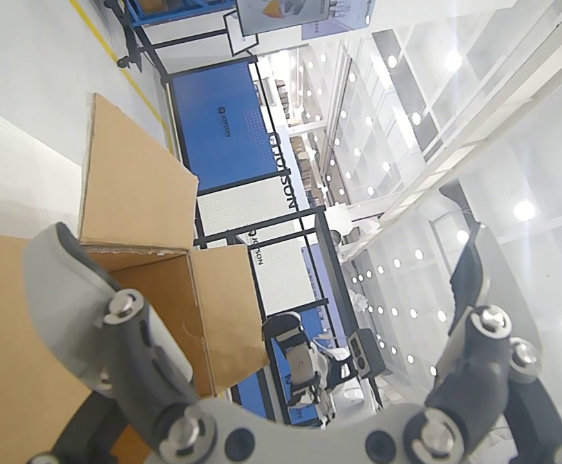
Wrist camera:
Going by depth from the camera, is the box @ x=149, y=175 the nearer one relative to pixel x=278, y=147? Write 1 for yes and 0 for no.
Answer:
1
